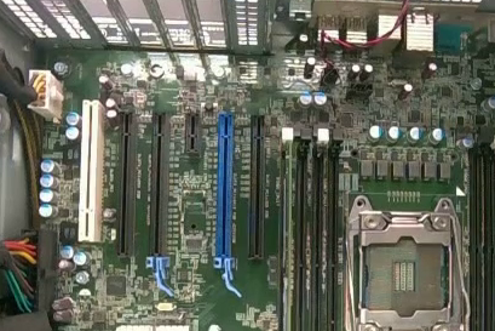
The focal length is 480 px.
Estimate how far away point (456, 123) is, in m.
0.320
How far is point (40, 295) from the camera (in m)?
0.277
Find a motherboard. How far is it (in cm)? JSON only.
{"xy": [276, 223], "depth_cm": 30.9}
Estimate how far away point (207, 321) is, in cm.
30.3
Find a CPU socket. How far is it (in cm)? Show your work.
Pixel: (404, 287)
Endpoints: (347, 277), (462, 277)
Apparent span = 462 − 347 = 115 px
Actual span ≈ 7.7 cm
Distance from the camera = focal length × actual span / apparent span = 480 × 7.7 / 115 = 32.1 cm
